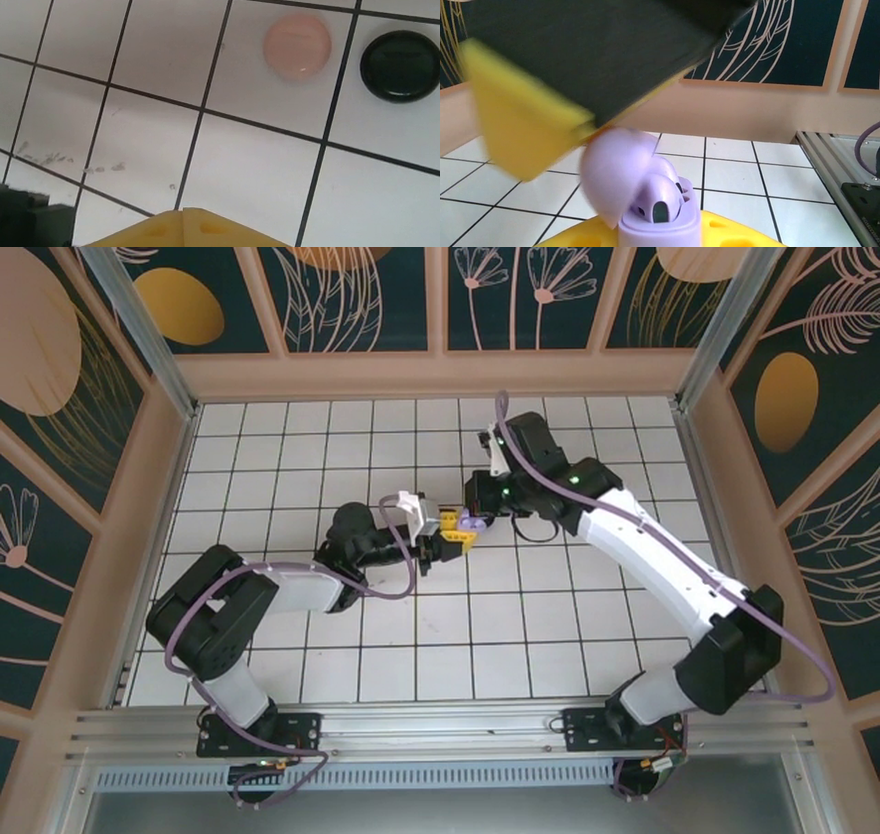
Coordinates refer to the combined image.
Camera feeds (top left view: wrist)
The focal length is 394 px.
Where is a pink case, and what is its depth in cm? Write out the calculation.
Pixel: (294, 46)
Edges: (262, 46), (332, 46)
Size in pixels = 332 − 262 = 70 px
Real size ≈ 5.0 cm
Distance = focal length × real size / size in pixels = 394 × 5.0 / 70 = 28.1 cm
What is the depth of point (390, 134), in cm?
26.9
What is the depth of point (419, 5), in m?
0.27
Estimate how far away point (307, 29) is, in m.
0.29
